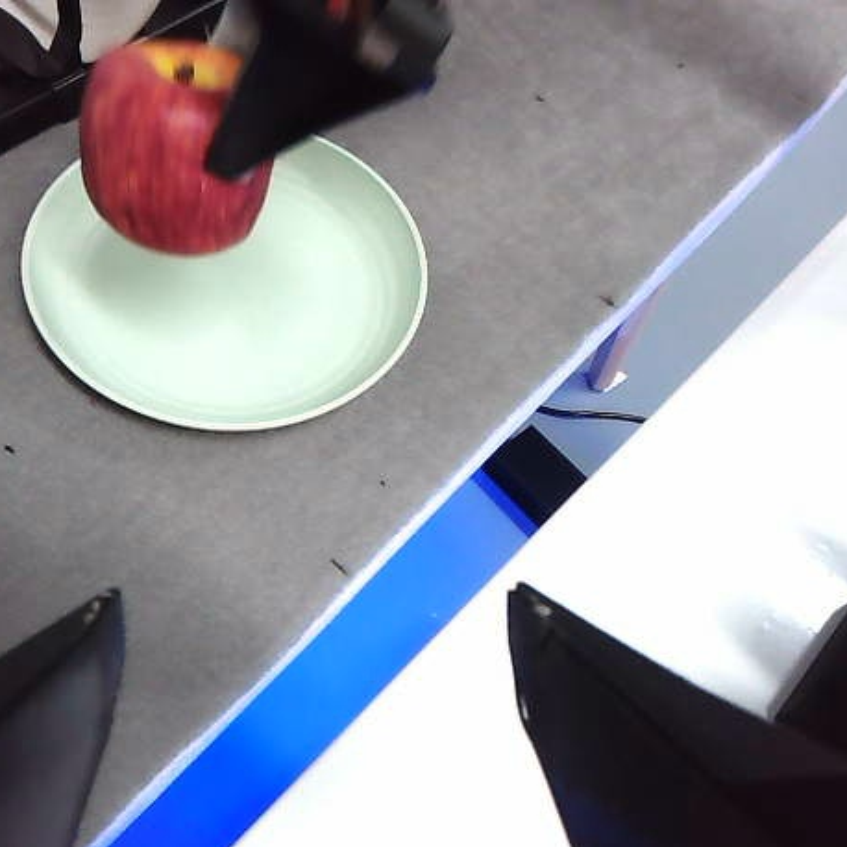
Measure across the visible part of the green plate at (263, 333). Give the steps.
True size ≈ 19.6 cm
Opposite edges: (29, 310), (427, 270)
Apparent size = √((427 − 29)² + (310 − 270)²) = 400 px
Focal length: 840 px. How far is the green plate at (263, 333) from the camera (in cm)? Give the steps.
Depth = focal length × true size ÷ apparent size = 840 × 19.6 ÷ 400 = 41.2 cm
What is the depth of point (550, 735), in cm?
11.4
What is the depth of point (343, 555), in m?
0.37
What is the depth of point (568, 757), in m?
0.11
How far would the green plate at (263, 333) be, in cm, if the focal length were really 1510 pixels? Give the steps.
Depth = focal length × true size ÷ apparent size = 1510 × 19.6 ÷ 400 = 74.0 cm
